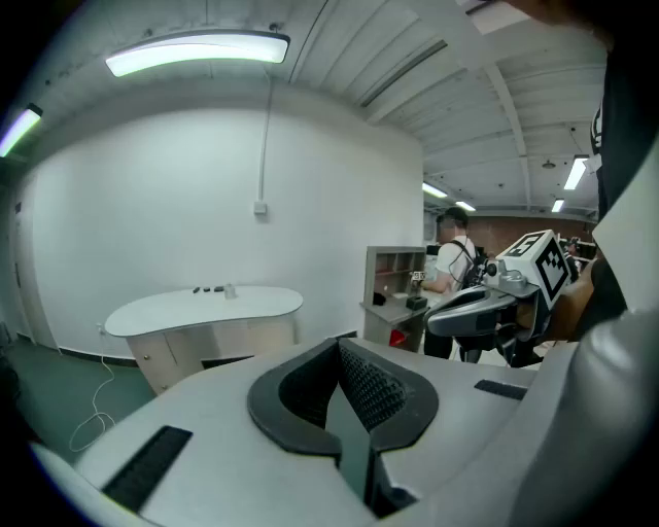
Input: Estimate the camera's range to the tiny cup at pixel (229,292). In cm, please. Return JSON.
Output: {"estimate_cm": 84.3}
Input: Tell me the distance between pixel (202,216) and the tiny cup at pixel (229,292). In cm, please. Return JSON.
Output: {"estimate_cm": 60.5}
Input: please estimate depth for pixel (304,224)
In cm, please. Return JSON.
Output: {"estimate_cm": 125.7}
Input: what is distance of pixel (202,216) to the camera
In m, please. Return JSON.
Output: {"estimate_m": 0.906}
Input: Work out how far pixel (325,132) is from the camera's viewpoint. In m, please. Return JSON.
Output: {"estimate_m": 1.167}
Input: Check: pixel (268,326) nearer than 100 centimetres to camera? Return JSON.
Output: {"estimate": true}
